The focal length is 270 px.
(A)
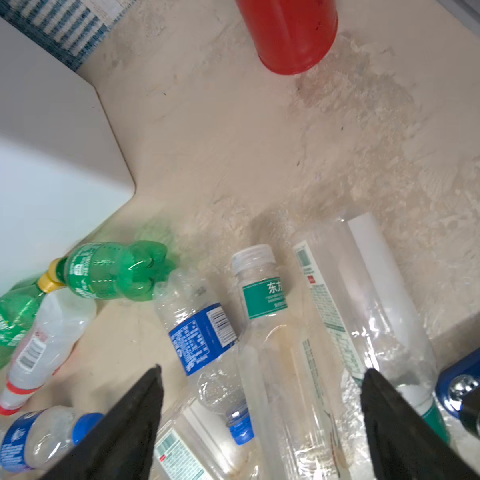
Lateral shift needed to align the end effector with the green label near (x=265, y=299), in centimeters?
right 0.5 centimetres

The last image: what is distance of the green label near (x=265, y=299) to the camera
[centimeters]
approximately 23.2 centimetres

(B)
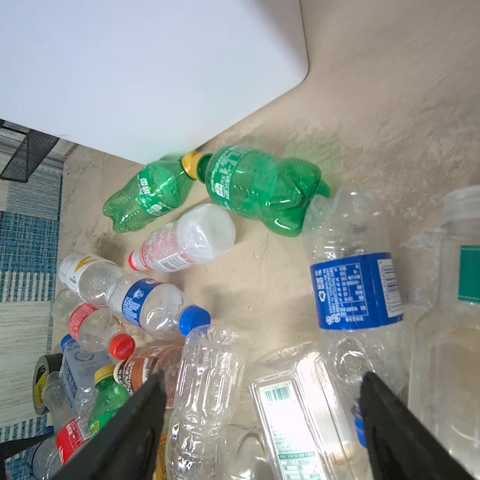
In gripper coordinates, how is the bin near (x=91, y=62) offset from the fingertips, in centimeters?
left 13.9 centimetres, up 10.8 centimetres, forward 20.1 centimetres

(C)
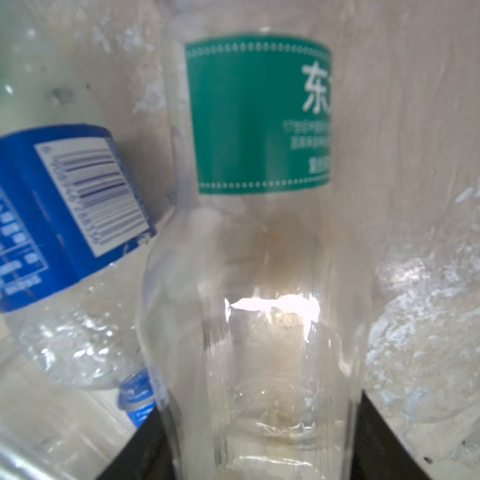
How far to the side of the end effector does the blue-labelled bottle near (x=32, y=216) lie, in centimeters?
left 6.2 centimetres

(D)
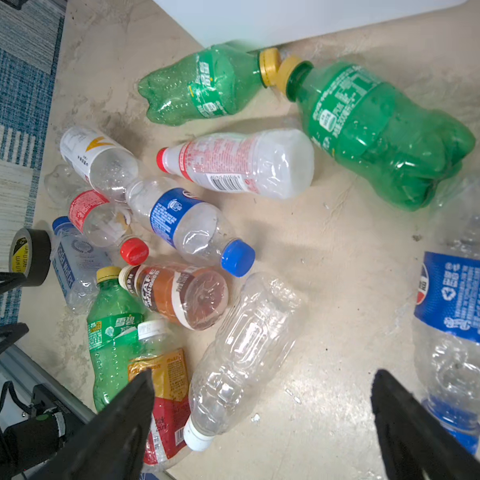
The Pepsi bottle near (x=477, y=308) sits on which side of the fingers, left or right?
right

